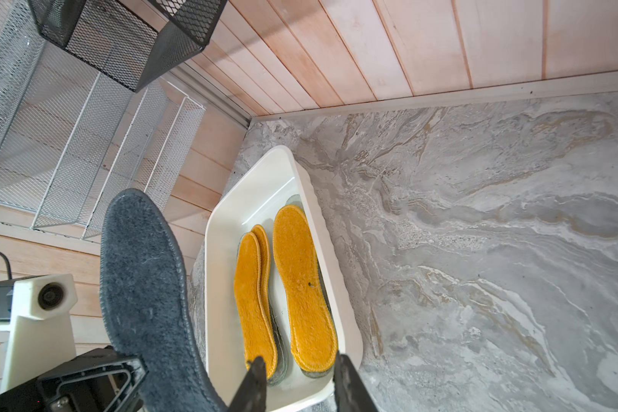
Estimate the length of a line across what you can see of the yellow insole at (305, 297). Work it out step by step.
Actual size: about 23.2 cm
Edges: (288, 204), (319, 372)
Size in the image = sqrt((319 - 288)^2 + (372 - 204)^2) = 171 px
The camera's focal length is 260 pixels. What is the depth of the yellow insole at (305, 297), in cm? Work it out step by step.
Depth = focal length * actual size / size in the image = 260 * 23.2 / 171 = 35.3 cm
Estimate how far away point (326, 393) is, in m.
0.24
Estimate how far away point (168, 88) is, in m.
0.56
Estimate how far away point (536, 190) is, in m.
0.24
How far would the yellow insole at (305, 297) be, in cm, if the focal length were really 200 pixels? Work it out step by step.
Depth = focal length * actual size / size in the image = 200 * 23.2 / 171 = 27.1 cm
